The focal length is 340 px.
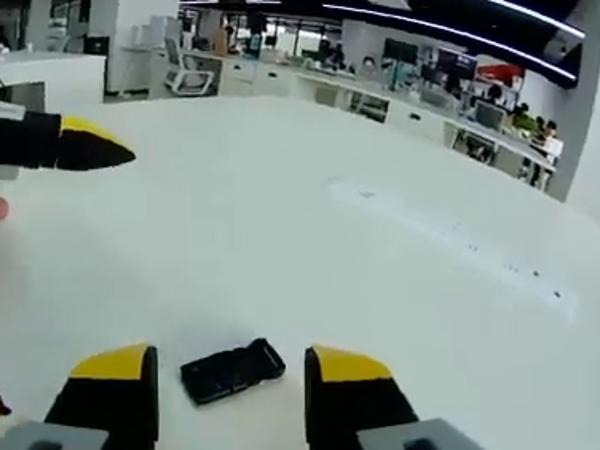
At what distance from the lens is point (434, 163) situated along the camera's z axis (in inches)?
22.13

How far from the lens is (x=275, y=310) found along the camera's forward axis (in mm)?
171

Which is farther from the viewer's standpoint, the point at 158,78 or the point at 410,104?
the point at 158,78

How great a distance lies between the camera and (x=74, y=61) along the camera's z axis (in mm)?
1393

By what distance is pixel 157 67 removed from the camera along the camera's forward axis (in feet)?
10.263

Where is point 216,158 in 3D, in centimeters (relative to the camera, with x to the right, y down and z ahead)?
(-8.8, -7.0, 34.5)

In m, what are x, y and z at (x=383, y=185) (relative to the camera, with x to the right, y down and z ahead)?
(0.099, -0.044, 0.383)

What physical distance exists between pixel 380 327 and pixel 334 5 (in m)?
5.814

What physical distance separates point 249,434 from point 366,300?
10.9cm

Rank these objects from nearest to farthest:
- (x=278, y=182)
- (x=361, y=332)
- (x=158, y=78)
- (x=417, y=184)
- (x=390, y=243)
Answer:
(x=361, y=332)
(x=390, y=243)
(x=278, y=182)
(x=417, y=184)
(x=158, y=78)

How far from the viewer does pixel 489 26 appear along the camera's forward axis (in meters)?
4.231

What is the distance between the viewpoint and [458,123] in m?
2.035

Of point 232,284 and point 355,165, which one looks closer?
point 232,284

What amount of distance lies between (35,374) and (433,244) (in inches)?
11.46

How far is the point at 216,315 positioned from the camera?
0.157 metres

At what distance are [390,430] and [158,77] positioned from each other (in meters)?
3.775

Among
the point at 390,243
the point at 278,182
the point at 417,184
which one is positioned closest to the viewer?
the point at 390,243

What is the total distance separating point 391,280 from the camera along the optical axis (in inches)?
8.66

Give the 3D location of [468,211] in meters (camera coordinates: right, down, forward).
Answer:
(0.210, -0.014, 0.380)

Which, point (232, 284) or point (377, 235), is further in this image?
point (377, 235)

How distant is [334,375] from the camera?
0.097 m

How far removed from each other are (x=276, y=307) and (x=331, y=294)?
3.6 cm

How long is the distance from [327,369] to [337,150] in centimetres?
40.6
